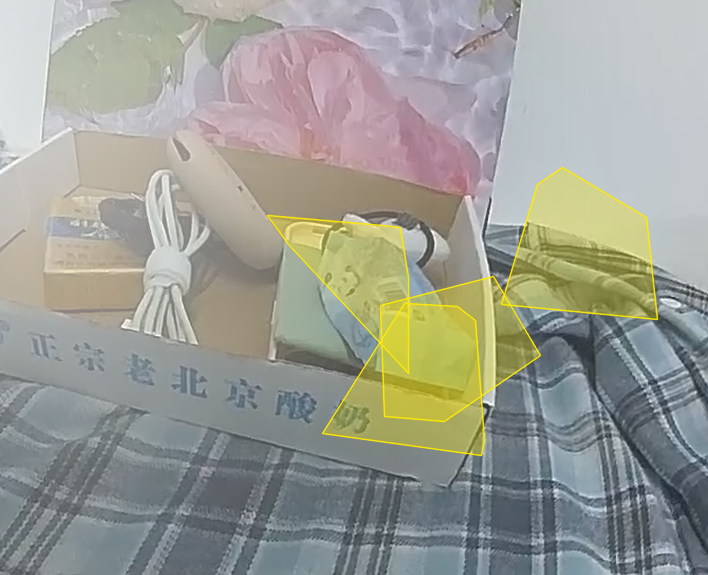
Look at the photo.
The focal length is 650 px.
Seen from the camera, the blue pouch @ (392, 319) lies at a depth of 0.23 m.
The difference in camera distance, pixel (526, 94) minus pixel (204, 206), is 0.14 m.
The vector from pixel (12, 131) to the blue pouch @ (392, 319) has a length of 0.41 m.
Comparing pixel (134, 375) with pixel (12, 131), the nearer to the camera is pixel (134, 375).
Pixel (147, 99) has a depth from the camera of 0.39 m.
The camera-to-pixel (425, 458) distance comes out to 0.22 m.
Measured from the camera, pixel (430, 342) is 0.23 m away.
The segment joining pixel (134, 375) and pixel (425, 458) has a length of 0.11 m.
